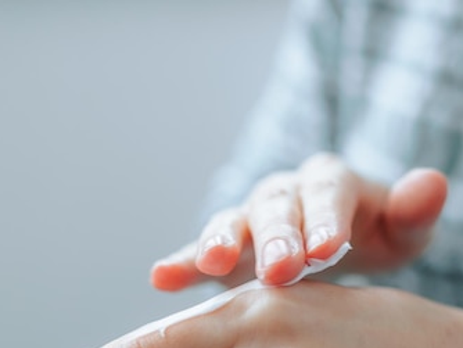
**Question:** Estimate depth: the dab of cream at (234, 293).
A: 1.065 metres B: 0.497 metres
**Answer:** B

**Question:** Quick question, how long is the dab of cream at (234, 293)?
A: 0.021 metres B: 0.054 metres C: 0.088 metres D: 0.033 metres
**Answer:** C

